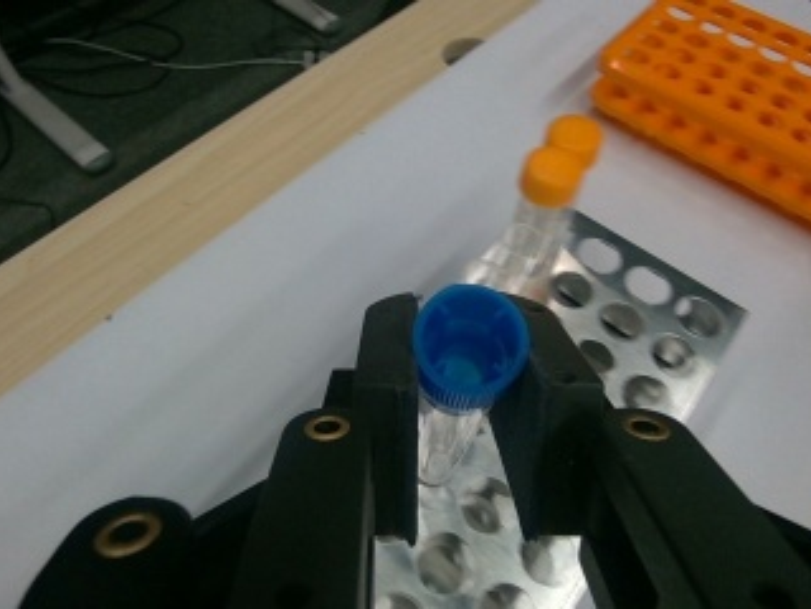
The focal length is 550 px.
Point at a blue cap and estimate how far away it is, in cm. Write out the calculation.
Location: (472, 333)
Edge pixels: (471, 285), (471, 409)
Apparent size = 409 - 285 = 124 px
Actual size ≈ 2.0 cm
Distance = focal length × actual size / apparent size = 550 × 2.0 / 124 = 8.9 cm
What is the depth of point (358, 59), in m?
0.453
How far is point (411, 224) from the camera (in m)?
0.338
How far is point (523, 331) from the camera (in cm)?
8.7
